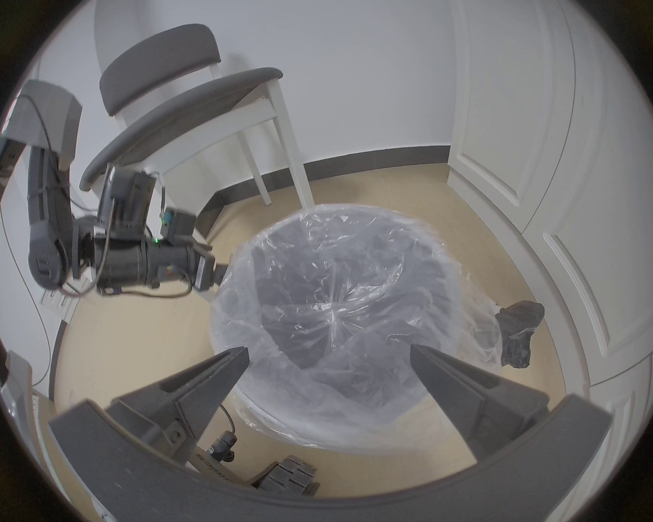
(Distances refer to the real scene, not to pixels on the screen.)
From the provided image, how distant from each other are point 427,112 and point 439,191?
1.213 ft

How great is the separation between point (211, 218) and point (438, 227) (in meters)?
0.940

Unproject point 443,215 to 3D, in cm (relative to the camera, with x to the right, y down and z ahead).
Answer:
(38.4, -15.4, 50.4)

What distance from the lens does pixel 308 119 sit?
0.583m

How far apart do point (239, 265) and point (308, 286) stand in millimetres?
97

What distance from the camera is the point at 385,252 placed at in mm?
203

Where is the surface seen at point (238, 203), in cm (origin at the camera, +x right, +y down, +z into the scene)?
(-46.0, -30.6, 82.8)

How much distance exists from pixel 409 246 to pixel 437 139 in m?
0.847

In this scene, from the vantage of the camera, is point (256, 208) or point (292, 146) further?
point (256, 208)

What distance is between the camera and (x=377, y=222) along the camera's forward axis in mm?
203

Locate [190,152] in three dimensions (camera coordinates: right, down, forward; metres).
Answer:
(-0.216, -0.173, 0.206)

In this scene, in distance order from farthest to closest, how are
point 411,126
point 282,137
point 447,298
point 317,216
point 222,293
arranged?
point 411,126 > point 282,137 > point 317,216 > point 222,293 > point 447,298

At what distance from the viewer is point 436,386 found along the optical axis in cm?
6.3

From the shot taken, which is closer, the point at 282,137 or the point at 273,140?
the point at 282,137

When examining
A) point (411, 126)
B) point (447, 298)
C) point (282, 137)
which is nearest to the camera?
point (447, 298)

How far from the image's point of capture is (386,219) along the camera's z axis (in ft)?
0.638

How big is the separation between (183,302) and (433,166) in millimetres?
1193

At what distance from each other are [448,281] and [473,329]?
0.947 feet

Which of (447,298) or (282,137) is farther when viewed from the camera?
(282,137)

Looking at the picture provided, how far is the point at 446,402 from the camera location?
54 mm

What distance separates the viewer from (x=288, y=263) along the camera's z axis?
23.1cm

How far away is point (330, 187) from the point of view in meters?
0.733

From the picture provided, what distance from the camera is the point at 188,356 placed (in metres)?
0.365
